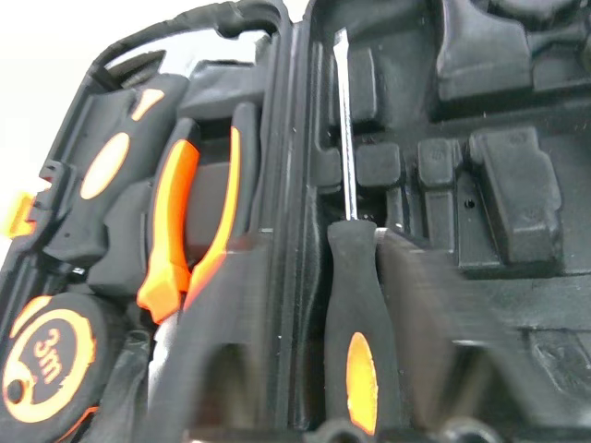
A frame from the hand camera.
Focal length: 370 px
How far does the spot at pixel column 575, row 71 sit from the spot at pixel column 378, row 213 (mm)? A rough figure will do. Best guess: 94 millimetres.
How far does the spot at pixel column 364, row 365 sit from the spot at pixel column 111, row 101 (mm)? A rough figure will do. Best guess: 202 millimetres.
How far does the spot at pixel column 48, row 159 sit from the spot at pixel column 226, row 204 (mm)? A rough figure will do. Best guess: 126 millimetres.
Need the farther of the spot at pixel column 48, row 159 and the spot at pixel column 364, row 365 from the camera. the spot at pixel column 48, row 159
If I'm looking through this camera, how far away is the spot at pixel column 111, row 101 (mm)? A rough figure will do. The spot at pixel column 111, row 101 sits about 215 millimetres away.
